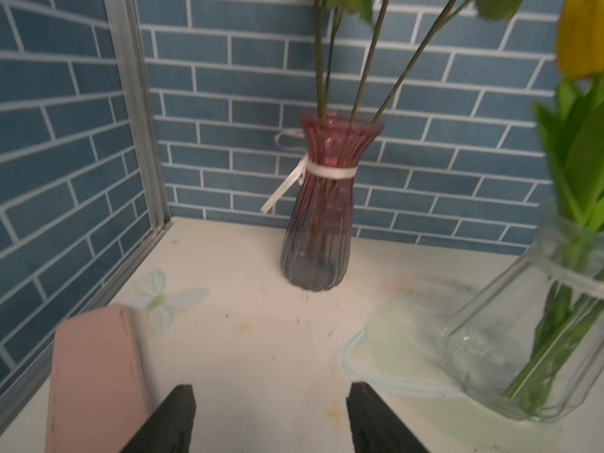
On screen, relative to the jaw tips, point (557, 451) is lower.
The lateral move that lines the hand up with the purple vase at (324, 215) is 6.9 cm to the right.
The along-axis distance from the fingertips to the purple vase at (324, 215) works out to 24.3 cm.
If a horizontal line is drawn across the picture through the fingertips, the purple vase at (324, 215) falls above it.
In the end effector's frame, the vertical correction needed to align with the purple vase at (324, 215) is 3.2 cm down.
